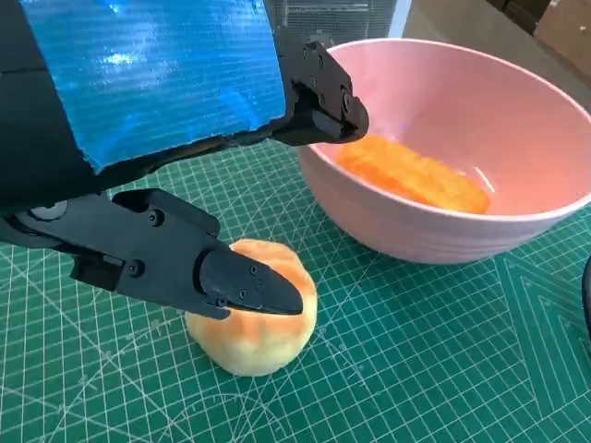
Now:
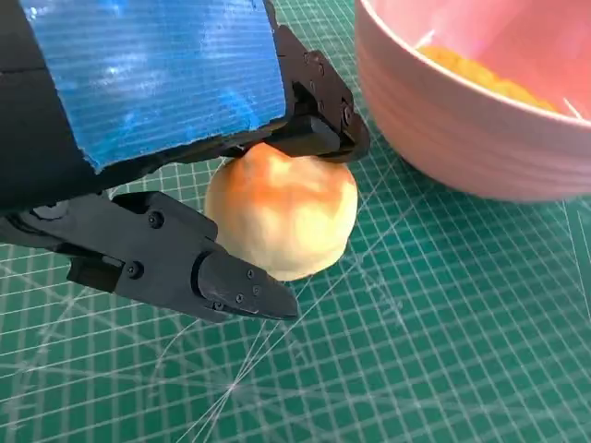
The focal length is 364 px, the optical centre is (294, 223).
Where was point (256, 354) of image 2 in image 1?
[240, 434]
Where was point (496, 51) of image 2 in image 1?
[418, 129]
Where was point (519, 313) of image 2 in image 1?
[464, 360]
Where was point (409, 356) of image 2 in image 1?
[374, 415]
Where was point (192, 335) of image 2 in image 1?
[181, 424]
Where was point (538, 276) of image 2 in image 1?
[477, 323]
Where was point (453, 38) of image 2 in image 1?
[382, 122]
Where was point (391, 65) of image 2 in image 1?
[325, 174]
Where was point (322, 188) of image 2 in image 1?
hidden
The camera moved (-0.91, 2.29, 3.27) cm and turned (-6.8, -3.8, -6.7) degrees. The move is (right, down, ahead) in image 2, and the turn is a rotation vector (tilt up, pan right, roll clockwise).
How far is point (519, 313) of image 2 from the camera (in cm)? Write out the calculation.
In image 1: (464, 360)
Lens distortion: small
Corrected for the turn = (464, 360) rotated by (6.8, 3.8, 6.7) degrees = (472, 336)
Disparity in x = 472 - 519 = -47 px
Pixels from centre = 472 - 294 = 178 px
Depth = (focal length * move right - pixels from centre * move ahead) / disparity = (364 * (-0.91) - 178 * 3.27) / (-47) = (-331.24 - 582.06) / (-47) = -913.3 / (-47) = 19.4 cm
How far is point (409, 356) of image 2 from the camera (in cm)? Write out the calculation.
In image 1: (374, 415)
Lens distortion: small
Corrected for the turn = (374, 415) rotated by (6.8, 3.8, 6.7) degrees = (375, 374)
Disparity in x = 375 - 409 = -34 px
Pixels from centre = 375 - 294 = 81 px
Depth = (focal length * move right - pixels from centre * move ahead) / disparity = (364 * (-0.91) - 81 * 3.27) / (-34) = (-331.24 - 264.87) / (-34) = -596.11 / (-34) = 17.5 cm
